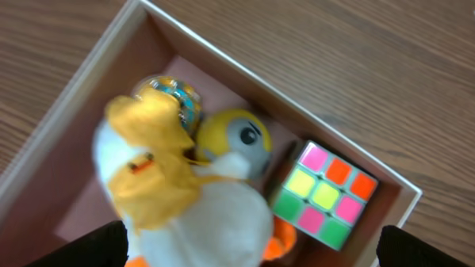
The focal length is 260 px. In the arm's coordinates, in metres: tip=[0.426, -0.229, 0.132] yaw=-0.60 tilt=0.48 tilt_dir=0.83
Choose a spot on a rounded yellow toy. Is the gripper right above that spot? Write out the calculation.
Rounded yellow toy: pixel (231, 131)
Where the gripper would land: (246, 206)
Offset right in the image ~ -0.008 m
Offset up in the image ~ 0.043 m
Image right, in the arm's axes = (cos(yaw), sin(yaw)) = (cos(-0.60), sin(-0.60)) = (0.825, -0.565)
Image up, in the arm's axes = (-sin(yaw), cos(yaw)) = (0.565, 0.825)
Move = offset right * image right + offset up * image up = -0.008 * (0.825, -0.565) + 0.043 * (0.565, 0.825) = (0.018, 0.040) m
New position = tip + move = (0.426, -0.229) + (0.018, 0.040) = (0.444, -0.189) m
Length of the move = sqrt(0.018**2 + 0.040**2) = 0.044 m
Lined up (within 0.02 m)? 0.044 >= 0.02, so no
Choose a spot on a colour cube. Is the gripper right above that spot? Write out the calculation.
Colour cube: pixel (321, 195)
Where the gripper would land: (246, 206)
Offset right in the image ~ 0.053 m
Offset up in the image ~ 0.001 m
Image right, in the arm's axes = (cos(yaw), sin(yaw)) = (cos(-0.60), sin(-0.60)) = (0.825, -0.565)
Image up, in the arm's axes = (-sin(yaw), cos(yaw)) = (0.565, 0.825)
Move = offset right * image right + offset up * image up = 0.053 * (0.825, -0.565) + 0.001 * (0.565, 0.825) = (0.044, -0.029) m
New position = tip + move = (0.426, -0.229) + (0.044, -0.029) = (0.470, -0.258) m
Length of the move = sqrt(0.044**2 + (-0.029)**2) = 0.053 m
Lined up (within 0.02 m)? 0.053 >= 0.02, so no
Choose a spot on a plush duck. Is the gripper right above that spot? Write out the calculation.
Plush duck: pixel (196, 216)
Where the gripper would land: (246, 206)
Offset right in the image ~ -0.025 m
Offset up in the image ~ -0.004 m
Image right, in the arm's axes = (cos(yaw), sin(yaw)) = (cos(-0.60), sin(-0.60)) = (0.825, -0.565)
Image up, in the arm's axes = (-sin(yaw), cos(yaw)) = (0.565, 0.825)
Move = offset right * image right + offset up * image up = -0.025 * (0.825, -0.565) + (-0.004) * (0.565, 0.825) = (-0.023, 0.011) m
New position = tip + move = (0.426, -0.229) + (-0.023, 0.011) = (0.403, -0.218) m
Length of the move = sqrt((-0.023)**2 + 0.011**2) = 0.025 m
Lined up (within 0.02 m)? 0.025 >= 0.02, so no
